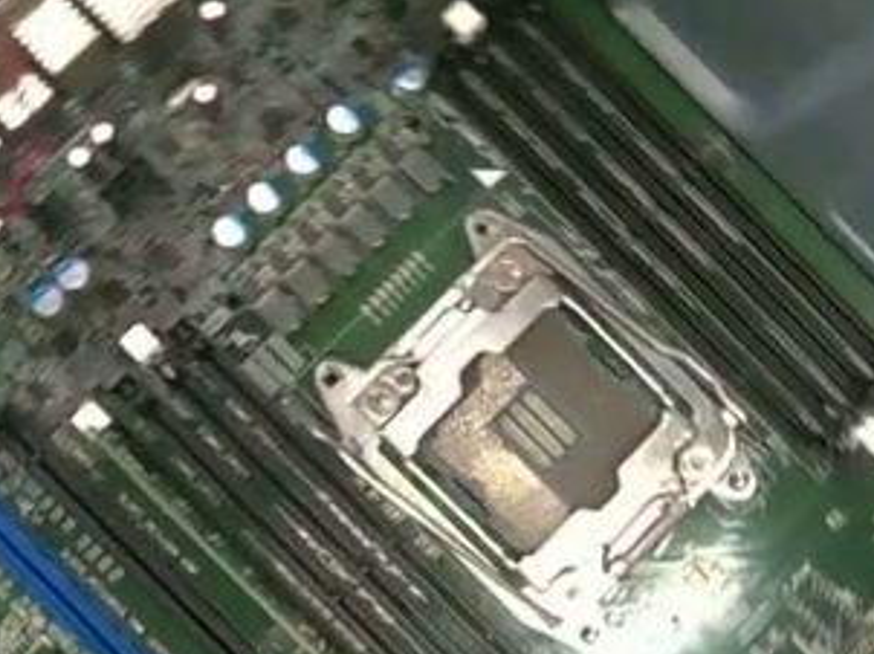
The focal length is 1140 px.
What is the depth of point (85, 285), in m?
0.298
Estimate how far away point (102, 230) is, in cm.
30.0
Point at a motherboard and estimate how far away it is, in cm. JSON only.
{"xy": [360, 380], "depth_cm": 29.7}
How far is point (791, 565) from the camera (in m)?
0.300
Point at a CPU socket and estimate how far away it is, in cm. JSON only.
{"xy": [525, 421], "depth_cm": 29.8}
